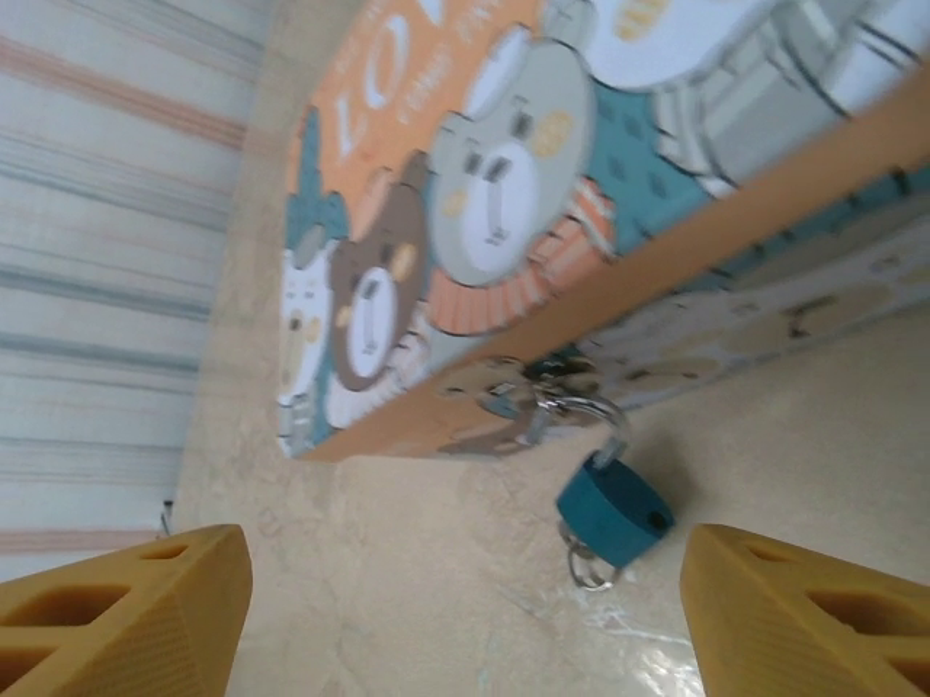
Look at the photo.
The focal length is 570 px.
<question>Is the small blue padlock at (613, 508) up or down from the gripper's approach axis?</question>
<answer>Down.</answer>
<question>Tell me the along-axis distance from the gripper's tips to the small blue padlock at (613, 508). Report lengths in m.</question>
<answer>Approx. 0.032 m.</answer>
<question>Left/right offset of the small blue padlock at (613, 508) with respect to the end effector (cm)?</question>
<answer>Right 3.4 cm.</answer>
